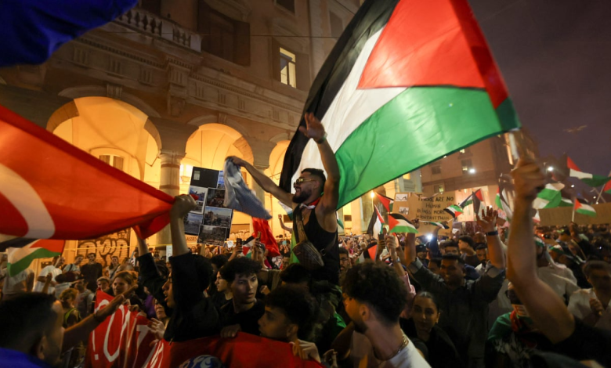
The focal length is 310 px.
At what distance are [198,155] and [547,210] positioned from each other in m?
14.6

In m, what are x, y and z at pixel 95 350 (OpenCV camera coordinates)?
(-1.82, 1.44, 2.71)

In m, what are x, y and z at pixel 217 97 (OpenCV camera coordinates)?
(-3.43, -3.37, 12.17)

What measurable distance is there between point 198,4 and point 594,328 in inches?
586

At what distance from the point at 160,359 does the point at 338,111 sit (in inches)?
106

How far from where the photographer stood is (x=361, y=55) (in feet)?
10.1

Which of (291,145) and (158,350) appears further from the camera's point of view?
(291,145)

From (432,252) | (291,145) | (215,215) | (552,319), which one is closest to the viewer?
(552,319)

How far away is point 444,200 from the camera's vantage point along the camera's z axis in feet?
25.7

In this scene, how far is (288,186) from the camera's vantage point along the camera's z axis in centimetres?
409

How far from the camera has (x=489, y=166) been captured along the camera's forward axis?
44.8 m

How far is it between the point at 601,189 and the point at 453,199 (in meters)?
5.55

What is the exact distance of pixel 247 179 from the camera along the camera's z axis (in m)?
14.2

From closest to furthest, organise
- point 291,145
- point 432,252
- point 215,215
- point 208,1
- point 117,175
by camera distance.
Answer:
point 117,175, point 291,145, point 215,215, point 432,252, point 208,1

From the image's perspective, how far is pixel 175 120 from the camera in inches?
432

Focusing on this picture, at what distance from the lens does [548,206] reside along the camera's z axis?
8086 mm

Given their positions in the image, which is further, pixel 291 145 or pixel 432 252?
pixel 432 252

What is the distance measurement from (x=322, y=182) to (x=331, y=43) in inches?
687

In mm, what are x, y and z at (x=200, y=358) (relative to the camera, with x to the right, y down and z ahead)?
(-565, 939, 1679)

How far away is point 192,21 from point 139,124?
4604 millimetres

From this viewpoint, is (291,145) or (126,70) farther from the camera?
(126,70)

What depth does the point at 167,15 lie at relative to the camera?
11.4 m

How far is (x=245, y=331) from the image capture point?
228 cm
